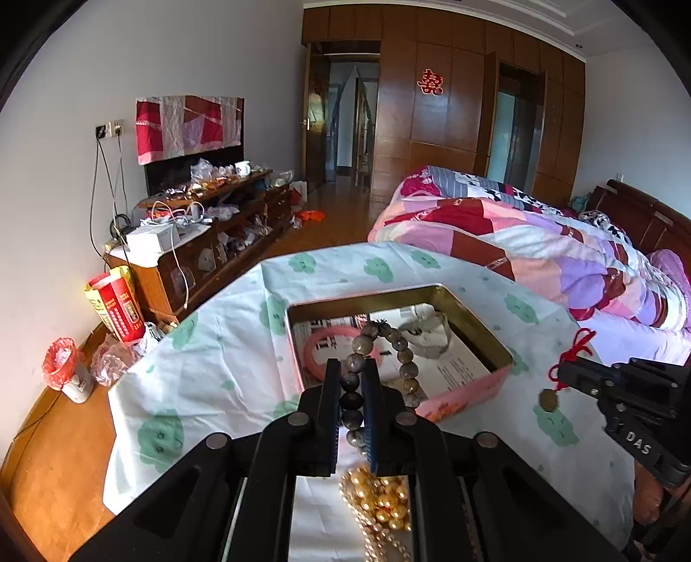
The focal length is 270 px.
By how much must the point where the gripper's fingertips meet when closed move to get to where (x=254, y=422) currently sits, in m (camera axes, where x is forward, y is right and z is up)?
(0.067, -0.080, -0.071)

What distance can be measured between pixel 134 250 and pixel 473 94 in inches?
129.61

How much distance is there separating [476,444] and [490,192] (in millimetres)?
1449

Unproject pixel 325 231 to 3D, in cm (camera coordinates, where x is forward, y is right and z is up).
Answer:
(215.9, -19.0, 54.8)

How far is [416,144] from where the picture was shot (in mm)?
2575

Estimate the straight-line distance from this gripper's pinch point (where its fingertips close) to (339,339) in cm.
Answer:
16.2

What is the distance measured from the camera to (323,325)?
0.974 ft

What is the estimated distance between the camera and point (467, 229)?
817 millimetres

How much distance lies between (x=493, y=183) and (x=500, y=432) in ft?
5.998

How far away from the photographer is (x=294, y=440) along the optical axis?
71mm

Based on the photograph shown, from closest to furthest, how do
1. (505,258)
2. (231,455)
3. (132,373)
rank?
(231,455) < (132,373) < (505,258)

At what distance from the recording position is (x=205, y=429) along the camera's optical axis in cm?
17.6

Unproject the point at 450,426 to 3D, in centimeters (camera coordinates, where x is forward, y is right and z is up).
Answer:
(20.7, 9.2, -11.5)

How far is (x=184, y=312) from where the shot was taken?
106.3cm

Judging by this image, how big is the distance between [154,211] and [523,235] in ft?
5.293

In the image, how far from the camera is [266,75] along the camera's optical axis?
1.687 m

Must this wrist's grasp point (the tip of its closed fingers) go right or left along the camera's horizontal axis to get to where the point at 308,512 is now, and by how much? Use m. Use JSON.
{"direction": "left", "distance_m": 0.028}

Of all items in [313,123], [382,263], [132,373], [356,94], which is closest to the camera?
[132,373]

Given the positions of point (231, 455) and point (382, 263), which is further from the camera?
point (382, 263)

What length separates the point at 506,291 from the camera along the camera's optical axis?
0.383m

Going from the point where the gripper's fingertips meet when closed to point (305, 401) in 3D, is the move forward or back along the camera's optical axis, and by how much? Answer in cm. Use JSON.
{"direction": "back", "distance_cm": 3.8}

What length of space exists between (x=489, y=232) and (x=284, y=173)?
5.080ft

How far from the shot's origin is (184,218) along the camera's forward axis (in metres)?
1.045

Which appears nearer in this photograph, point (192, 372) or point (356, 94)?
point (192, 372)

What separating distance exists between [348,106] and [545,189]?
3364 mm

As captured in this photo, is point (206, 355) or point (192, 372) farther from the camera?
point (206, 355)

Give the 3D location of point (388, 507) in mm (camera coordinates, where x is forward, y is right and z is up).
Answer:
(133, 26, -137)
